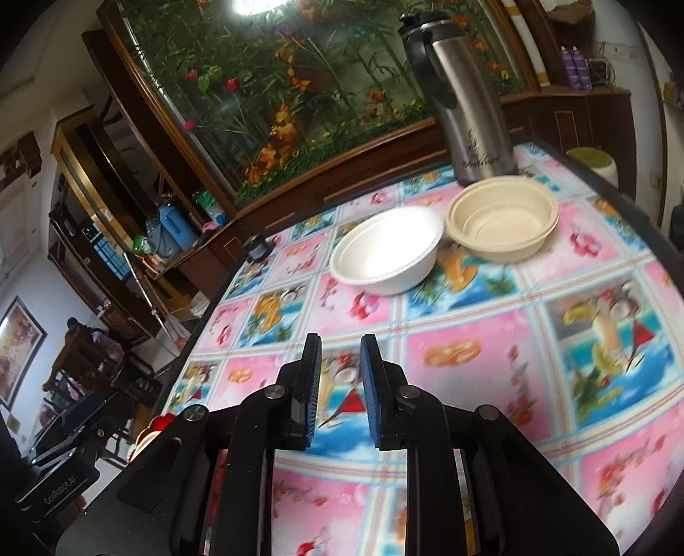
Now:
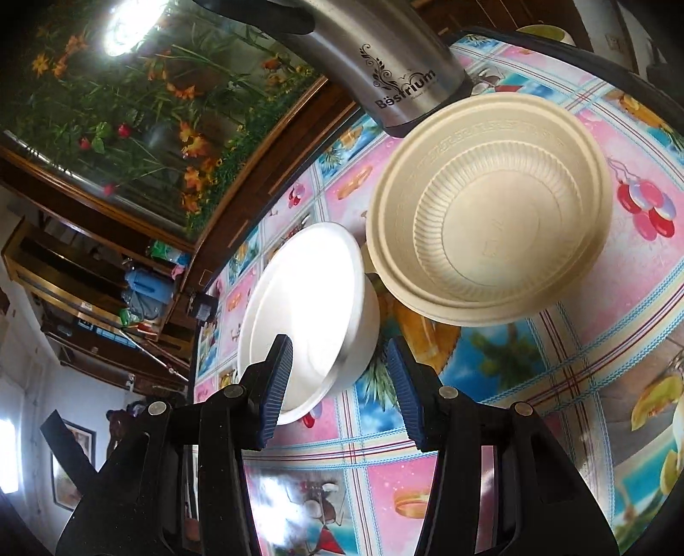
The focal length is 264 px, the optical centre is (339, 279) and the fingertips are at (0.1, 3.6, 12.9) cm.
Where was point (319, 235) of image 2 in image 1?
[413, 212]
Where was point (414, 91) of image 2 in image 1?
[485, 165]
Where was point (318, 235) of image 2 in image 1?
[413, 211]
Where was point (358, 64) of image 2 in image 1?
[462, 137]
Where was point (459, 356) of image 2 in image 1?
[475, 281]
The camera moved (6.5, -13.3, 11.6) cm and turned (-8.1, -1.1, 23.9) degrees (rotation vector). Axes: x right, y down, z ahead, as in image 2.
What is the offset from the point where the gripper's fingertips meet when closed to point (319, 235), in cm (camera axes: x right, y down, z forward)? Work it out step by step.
Same point in image 1: (413, 212)
Lens distortion: too large to triangulate
Depth by eye ≈ 19.0 cm
Right of the camera = (x - centre x) · depth / focal length = (319 - 339) · 19.0 / 264 = -1.4 cm
Down from the camera = (y - centre y) · depth / focal length = (235 - 279) · 19.0 / 264 = -3.2 cm
From the fingertips = (right, down, depth) - fingertips = (-1.4, -3.2, 19.0) - (0.1, 3.6, 12.9) = (-1.5, -6.8, 6.1) cm
Would closing now pinch that exact spot? no
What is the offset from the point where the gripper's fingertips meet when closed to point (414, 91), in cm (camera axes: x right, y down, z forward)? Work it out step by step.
Same point in image 1: (485, 165)
Lens distortion: too large to triangulate
Depth by eye ≈ 17.9 cm
Right of the camera ≈ 6.6 cm
Down from the camera ≈ -16.3 cm
From the fingertips = (right, down, depth) - fingertips = (6.6, -16.3, 17.9) - (0.1, 3.6, 12.9) = (6.5, -19.9, 5.0) cm
Would closing now pinch that exact spot? no
